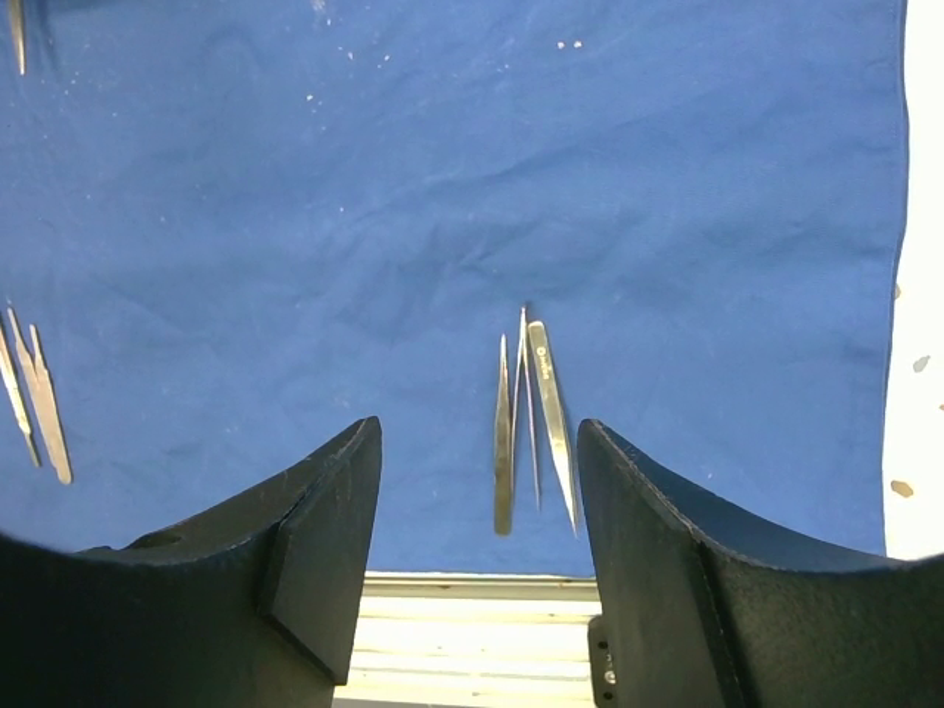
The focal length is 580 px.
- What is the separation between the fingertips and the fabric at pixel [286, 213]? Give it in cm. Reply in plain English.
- The fabric lies roughly 25.3 cm from the fingertips.
